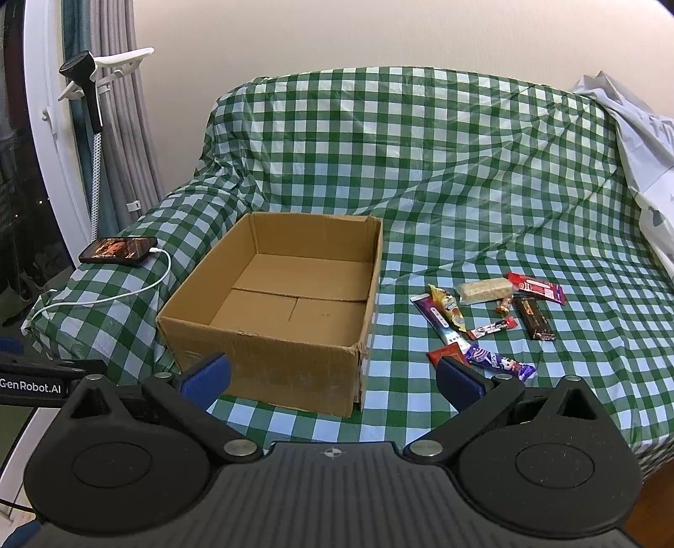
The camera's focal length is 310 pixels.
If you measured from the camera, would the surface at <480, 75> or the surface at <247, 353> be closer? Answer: surface at <247, 353>
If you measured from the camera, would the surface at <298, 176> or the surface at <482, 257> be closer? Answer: surface at <482, 257>
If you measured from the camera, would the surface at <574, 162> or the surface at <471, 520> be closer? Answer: surface at <471, 520>
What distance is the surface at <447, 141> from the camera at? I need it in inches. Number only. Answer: 27.3
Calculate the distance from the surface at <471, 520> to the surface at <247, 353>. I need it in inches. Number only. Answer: 13.8
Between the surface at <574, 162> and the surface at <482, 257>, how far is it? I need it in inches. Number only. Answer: 16.7
